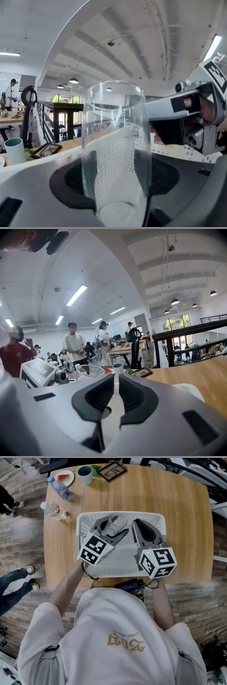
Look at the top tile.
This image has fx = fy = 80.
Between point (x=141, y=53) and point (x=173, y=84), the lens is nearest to point (x=141, y=53).
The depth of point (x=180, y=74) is 3.3 metres.
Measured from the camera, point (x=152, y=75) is 5.0 metres away.
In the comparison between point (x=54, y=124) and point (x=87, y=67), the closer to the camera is point (x=54, y=124).
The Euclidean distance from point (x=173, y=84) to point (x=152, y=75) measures 1.7 metres.
